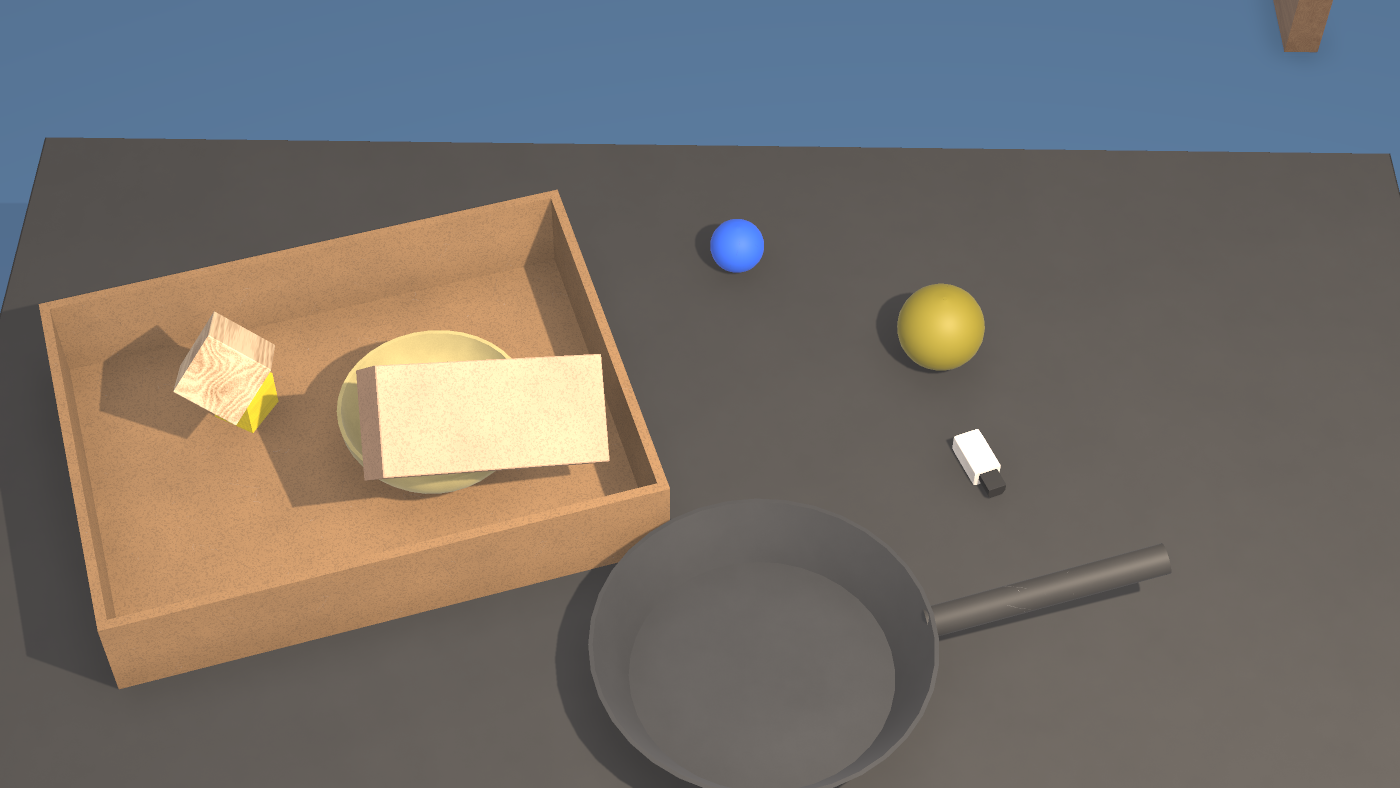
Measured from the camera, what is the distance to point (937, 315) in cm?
173.2

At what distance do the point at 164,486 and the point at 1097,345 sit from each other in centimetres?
72.0

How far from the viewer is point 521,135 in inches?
124.19

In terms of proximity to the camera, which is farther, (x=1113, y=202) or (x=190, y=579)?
(x=1113, y=202)

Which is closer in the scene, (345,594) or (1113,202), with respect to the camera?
(345,594)

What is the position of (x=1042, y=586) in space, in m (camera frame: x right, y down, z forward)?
(0.236, 0.133, 1.588)

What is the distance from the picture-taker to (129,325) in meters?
1.752

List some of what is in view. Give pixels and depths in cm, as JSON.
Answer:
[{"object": "ball", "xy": [737, 245], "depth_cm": 180.8}, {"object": "box", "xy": [481, 415], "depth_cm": 160.9}]

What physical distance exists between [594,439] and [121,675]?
36.6 cm

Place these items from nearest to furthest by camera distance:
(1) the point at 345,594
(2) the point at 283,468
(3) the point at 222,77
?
(1) the point at 345,594 → (2) the point at 283,468 → (3) the point at 222,77

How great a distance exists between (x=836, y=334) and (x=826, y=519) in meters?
0.210

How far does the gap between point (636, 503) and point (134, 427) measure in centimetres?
40.3

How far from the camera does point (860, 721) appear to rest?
1.584m

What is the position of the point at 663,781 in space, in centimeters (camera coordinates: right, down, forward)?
(-2.5, 26.2, 155.8)

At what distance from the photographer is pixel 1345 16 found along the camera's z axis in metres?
3.317

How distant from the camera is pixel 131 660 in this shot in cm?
157.7

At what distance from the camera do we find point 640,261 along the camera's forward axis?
184.7cm

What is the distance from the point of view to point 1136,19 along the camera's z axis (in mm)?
3309
